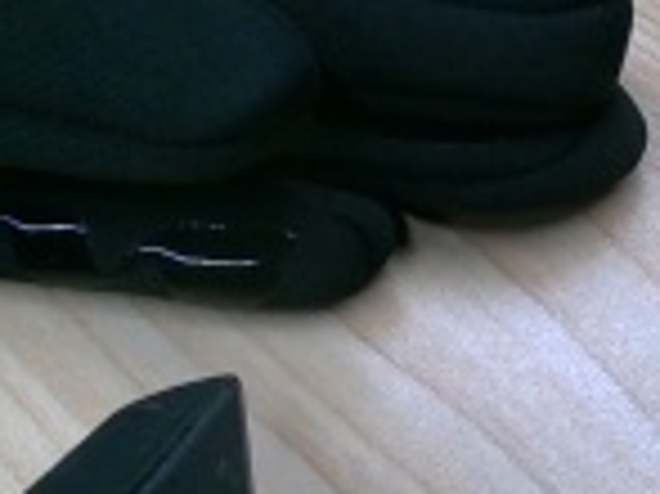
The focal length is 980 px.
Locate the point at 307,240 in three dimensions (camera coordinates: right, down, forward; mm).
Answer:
(-2, -1, 117)

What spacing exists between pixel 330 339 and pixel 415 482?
2.1 centimetres

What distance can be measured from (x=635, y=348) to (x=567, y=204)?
0.074 ft

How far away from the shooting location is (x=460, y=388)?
112 mm

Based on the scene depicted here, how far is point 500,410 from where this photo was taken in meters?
0.109

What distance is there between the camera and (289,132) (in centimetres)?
11.7

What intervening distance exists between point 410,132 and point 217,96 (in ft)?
0.074

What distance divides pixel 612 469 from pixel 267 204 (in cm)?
5.1

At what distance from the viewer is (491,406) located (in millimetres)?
110

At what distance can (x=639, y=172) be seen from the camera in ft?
0.410

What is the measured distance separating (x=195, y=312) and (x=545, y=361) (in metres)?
0.043

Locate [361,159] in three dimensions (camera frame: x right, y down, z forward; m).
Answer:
(0.004, -0.010, 0.120)

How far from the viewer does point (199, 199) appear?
0.400ft

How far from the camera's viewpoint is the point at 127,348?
123 millimetres

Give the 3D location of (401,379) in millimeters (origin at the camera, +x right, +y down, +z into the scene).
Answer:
(8, 15, 114)

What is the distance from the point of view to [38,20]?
121 millimetres

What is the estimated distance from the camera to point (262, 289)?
11.8cm
